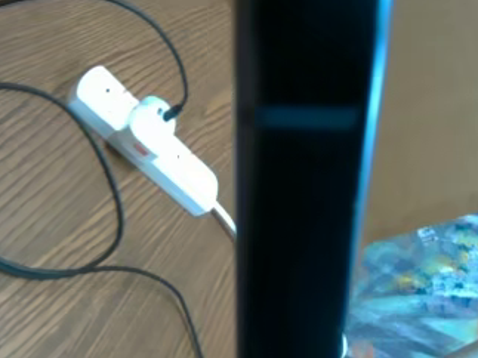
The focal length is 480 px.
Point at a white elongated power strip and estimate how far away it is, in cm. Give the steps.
Pixel: (125, 117)
Edges: (83, 76), (217, 192)
Span in the image = sqrt((217 - 83)**2 + (192 - 76)**2) = 177 px
True span ~ 20.2 cm
Depth = focal length * true span / span in the image = 480 * 20.2 / 177 = 54.8 cm
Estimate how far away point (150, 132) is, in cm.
50.0
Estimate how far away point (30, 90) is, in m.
0.46
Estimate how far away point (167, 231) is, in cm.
56.0
